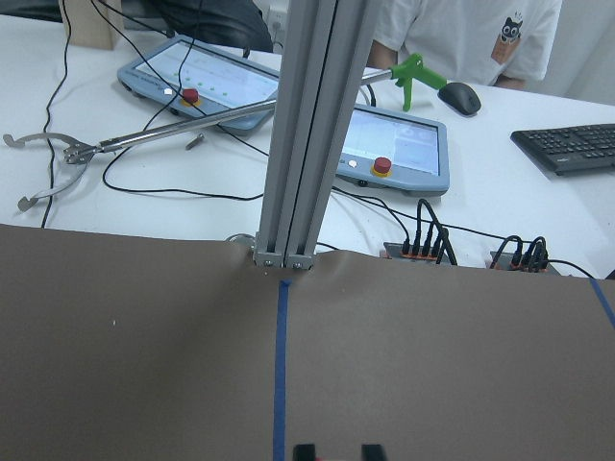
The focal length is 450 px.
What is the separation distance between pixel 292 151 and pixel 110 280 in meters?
0.265

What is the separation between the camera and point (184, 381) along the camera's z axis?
420mm

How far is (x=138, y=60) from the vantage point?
3.010 ft

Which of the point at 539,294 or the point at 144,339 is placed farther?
the point at 539,294

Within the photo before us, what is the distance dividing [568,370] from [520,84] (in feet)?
3.328

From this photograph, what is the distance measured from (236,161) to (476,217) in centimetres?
43.6

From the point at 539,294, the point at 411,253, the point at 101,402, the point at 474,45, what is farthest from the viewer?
the point at 474,45

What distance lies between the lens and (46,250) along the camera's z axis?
51.1cm

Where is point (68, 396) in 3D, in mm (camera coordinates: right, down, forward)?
(-212, 145, 394)

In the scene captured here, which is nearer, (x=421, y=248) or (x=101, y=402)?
(x=101, y=402)

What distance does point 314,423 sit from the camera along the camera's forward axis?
40.7 centimetres

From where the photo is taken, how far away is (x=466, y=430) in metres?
0.422

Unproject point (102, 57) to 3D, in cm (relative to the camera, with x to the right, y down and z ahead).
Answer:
(-46.0, -39.4, 99.8)

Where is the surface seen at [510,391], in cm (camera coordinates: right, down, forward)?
(21.0, 16.4, 46.1)

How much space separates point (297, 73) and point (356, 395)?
300 mm

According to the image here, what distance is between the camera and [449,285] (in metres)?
0.557

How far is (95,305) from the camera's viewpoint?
46.9 cm

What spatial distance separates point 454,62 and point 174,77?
742mm

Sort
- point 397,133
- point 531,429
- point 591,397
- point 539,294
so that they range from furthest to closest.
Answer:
point 397,133 → point 539,294 → point 591,397 → point 531,429

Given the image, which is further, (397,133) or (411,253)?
(397,133)

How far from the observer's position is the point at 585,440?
43.0 cm

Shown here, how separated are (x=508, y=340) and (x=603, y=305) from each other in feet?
0.544

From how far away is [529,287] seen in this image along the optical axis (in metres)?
0.575
